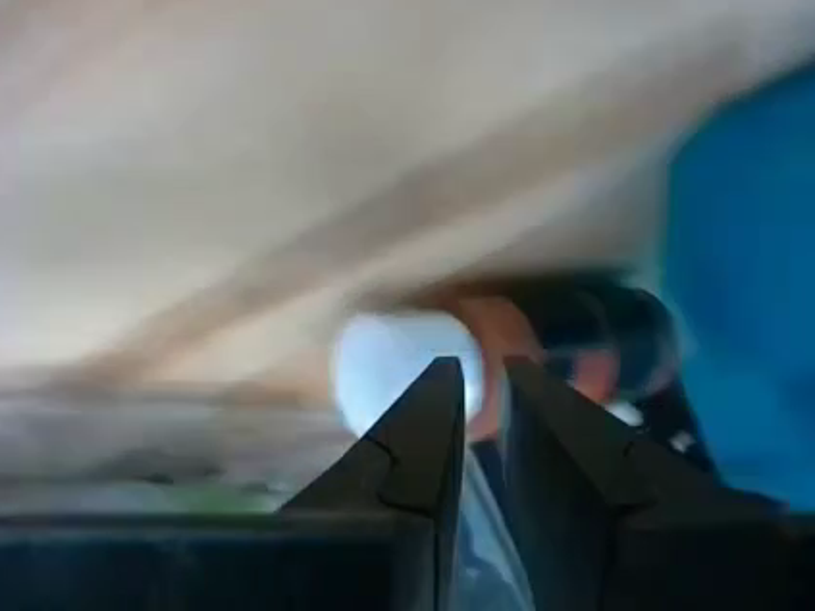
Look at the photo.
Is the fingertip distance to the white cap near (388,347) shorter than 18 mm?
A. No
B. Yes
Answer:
A. No
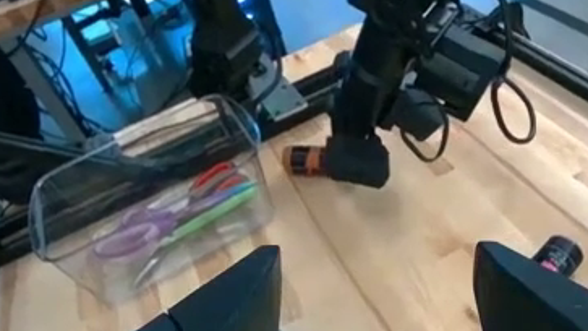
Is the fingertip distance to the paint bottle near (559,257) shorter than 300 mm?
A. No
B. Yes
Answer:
A. No
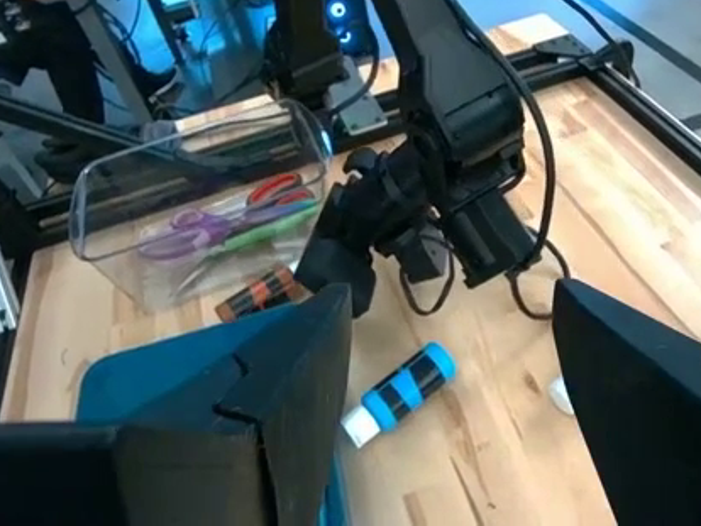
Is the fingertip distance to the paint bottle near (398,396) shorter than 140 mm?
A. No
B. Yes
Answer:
A. No
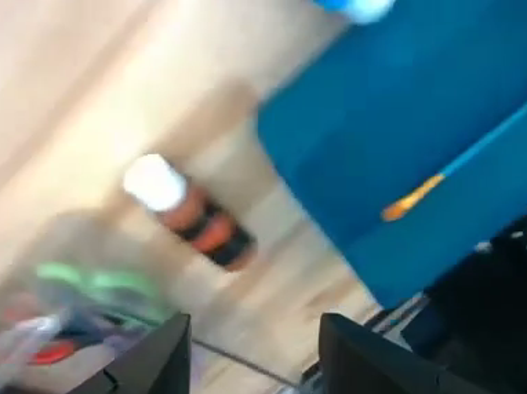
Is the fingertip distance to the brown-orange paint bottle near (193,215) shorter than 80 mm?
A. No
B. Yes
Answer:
A. No
